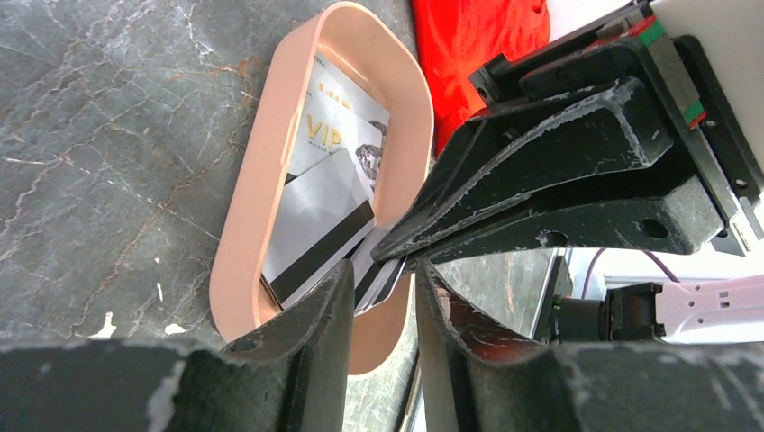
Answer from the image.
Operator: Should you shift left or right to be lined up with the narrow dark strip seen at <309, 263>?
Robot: Left.
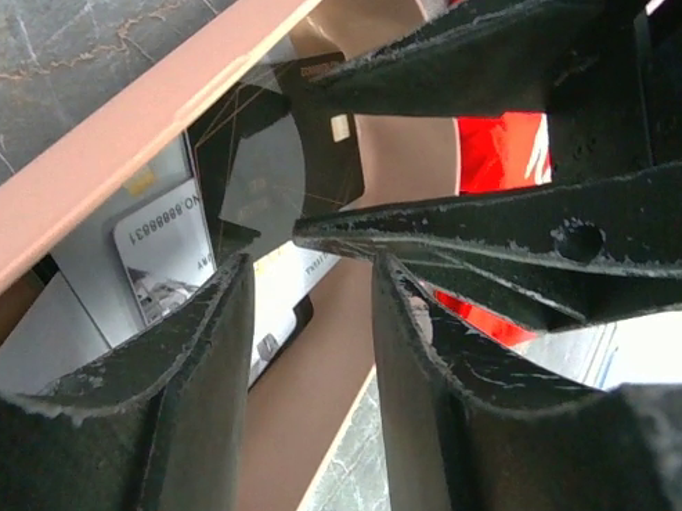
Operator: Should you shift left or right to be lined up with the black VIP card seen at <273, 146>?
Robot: Left.
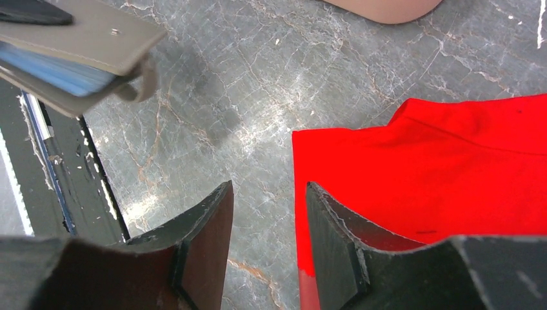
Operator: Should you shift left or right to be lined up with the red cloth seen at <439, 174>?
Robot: Right.
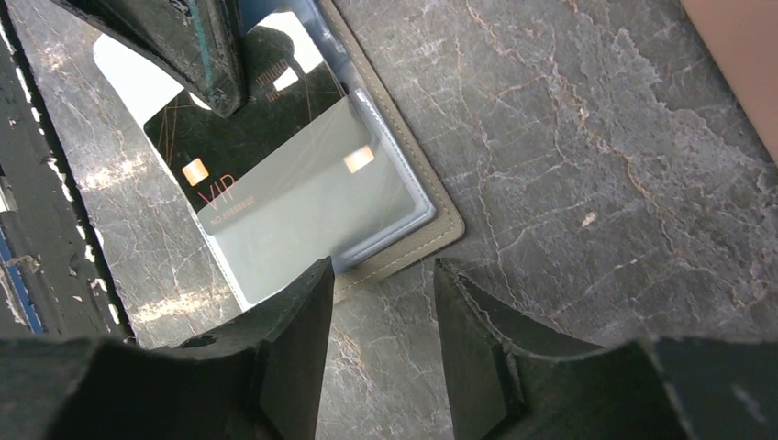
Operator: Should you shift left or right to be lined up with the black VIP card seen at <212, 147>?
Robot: Left.
